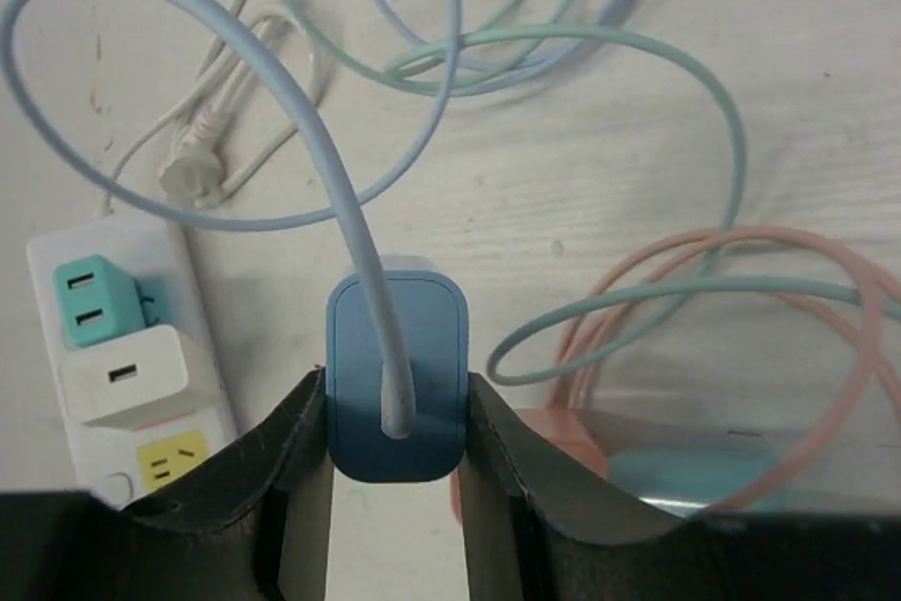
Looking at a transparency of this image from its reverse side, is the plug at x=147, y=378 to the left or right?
Right.

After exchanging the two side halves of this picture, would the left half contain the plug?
No.

